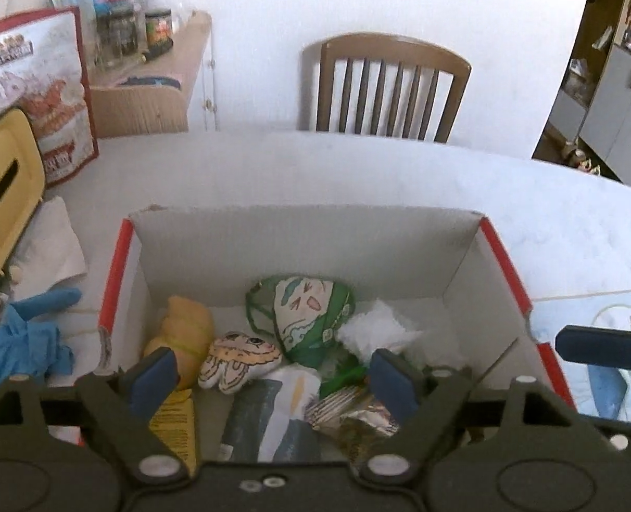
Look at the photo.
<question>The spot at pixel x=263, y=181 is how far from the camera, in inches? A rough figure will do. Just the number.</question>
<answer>18</answer>
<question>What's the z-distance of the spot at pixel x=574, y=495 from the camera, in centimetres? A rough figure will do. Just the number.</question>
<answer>4</answer>
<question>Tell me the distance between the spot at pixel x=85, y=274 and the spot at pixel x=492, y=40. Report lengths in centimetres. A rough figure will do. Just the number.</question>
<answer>126</answer>
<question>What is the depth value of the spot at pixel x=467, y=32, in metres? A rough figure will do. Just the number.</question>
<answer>0.98</answer>
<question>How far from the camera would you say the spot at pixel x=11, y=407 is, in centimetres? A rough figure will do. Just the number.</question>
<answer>7</answer>
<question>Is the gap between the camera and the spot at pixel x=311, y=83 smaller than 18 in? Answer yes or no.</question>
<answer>no</answer>
